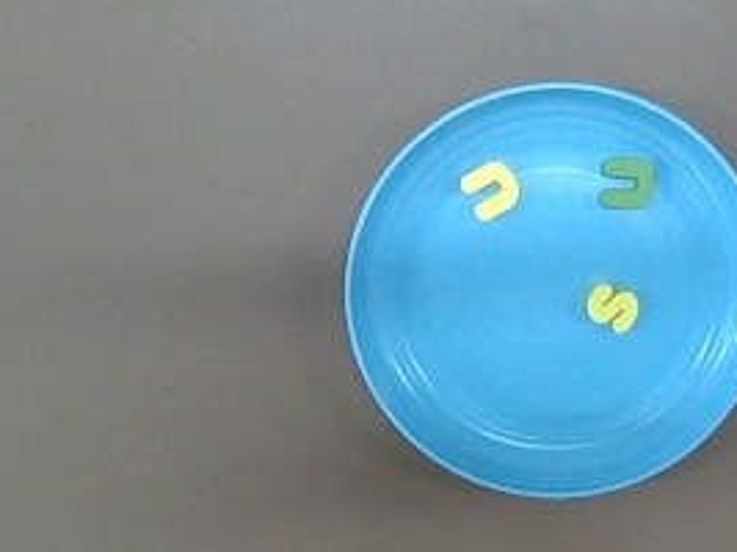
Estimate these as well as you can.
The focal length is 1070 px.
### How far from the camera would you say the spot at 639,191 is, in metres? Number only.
0.492

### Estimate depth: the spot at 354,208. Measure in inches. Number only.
20.4

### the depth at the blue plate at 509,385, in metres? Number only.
0.519

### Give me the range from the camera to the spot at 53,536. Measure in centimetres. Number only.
57.2

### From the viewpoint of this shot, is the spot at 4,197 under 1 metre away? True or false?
True.

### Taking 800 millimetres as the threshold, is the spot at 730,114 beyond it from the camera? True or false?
False.

